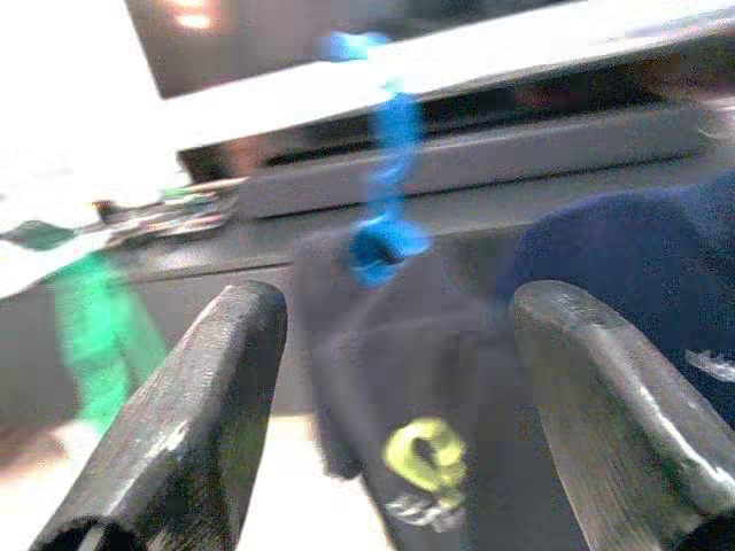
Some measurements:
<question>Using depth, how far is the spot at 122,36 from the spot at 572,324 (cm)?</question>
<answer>Approximately 102.6 centimetres.</answer>
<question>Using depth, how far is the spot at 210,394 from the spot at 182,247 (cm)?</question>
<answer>Approximately 87.2 centimetres.</answer>
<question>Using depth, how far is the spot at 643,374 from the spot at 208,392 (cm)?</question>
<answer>Approximately 5.9 centimetres.</answer>
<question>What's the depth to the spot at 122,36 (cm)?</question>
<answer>Approximately 85.6 centimetres.</answer>
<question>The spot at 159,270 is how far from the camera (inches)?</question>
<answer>Approximately 32.0 inches.</answer>
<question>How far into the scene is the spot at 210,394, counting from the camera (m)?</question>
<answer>Approximately 0.061 metres.</answer>
